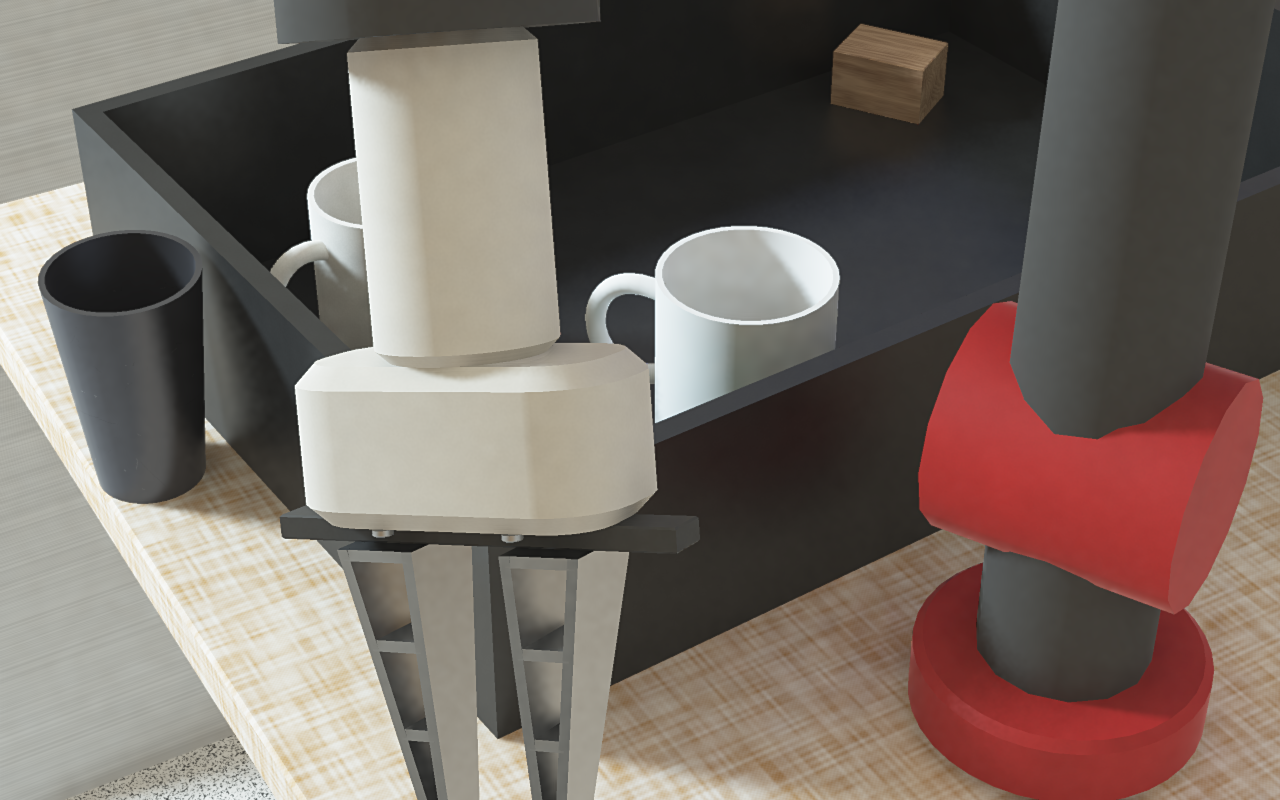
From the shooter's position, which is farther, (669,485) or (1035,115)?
(1035,115)

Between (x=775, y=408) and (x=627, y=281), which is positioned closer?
(x=775, y=408)

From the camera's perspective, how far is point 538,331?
501mm

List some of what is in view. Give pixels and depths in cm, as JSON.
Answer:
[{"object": "mug", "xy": [729, 290], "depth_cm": 111.1}]

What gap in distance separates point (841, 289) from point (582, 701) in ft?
2.35

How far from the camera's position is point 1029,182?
4.271 feet

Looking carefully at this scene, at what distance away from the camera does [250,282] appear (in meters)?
1.00

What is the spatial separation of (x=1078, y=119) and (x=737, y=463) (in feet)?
0.77

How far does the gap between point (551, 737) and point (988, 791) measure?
0.43 meters

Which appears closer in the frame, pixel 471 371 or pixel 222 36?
pixel 471 371

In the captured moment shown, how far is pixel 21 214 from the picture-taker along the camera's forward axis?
4.192 feet

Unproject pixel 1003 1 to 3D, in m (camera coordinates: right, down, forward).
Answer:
(0.229, -0.251, 1.407)

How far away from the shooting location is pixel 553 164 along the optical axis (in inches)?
51.92

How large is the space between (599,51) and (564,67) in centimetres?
2.5

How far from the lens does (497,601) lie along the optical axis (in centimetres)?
89.0

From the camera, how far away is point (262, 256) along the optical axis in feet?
4.03

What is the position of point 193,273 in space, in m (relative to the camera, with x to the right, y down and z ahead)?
(-0.206, -0.058, 1.031)

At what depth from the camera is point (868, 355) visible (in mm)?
950
